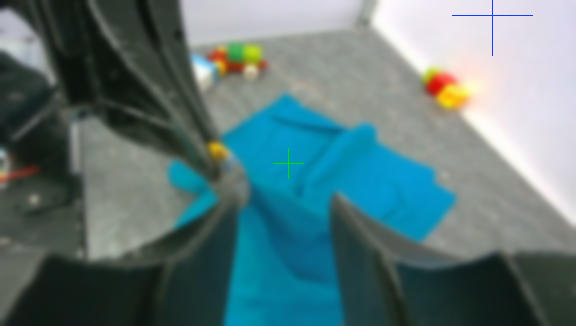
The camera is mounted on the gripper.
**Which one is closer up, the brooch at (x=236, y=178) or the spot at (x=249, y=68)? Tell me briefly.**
The brooch at (x=236, y=178) sits closer.

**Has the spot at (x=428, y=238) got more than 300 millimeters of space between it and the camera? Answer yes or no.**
yes

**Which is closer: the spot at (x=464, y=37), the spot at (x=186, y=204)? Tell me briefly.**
The spot at (x=186, y=204), I think.

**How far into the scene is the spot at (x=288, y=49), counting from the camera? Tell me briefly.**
674 millimeters or so.

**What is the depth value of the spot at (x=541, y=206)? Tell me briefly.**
About 501 millimeters.

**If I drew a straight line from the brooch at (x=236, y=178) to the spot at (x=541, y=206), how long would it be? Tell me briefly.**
Close to 579 millimeters.

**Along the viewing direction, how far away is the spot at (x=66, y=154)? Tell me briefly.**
Approximately 422 millimeters.

